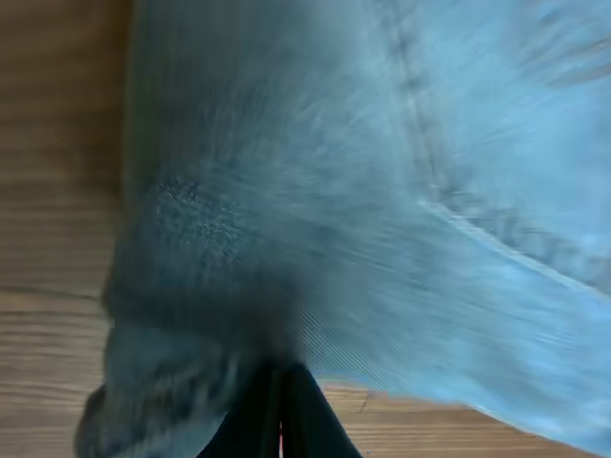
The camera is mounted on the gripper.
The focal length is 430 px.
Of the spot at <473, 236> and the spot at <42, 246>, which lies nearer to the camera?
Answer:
spot at <42, 246>
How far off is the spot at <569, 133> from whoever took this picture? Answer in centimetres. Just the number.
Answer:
19.7
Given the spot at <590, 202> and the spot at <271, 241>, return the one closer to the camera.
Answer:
spot at <271, 241>
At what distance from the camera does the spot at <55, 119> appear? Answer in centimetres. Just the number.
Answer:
14.9
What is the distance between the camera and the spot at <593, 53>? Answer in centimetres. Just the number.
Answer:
17.9
